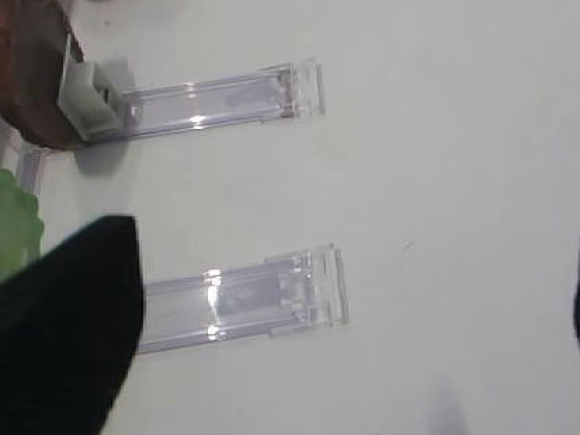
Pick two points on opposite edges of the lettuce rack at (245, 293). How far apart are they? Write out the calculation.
Physical span ≈ 3.5 cm
Edges: (234, 268), (246, 337)
Apparent span = √((246 - 234)² + (337 - 268)²) = 70 px
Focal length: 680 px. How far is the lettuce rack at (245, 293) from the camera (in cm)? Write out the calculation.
Distance from the camera = focal length · physical span / apparent span = 680 · 3.5 / 70 = 34.0 cm
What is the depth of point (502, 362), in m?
0.307
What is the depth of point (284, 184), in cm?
37.3
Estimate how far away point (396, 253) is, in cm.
34.3
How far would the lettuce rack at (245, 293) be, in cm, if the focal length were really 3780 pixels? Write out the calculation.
Distance from the camera = focal length · physical span / apparent span = 3780 · 3.5 / 70 = 189.0 cm
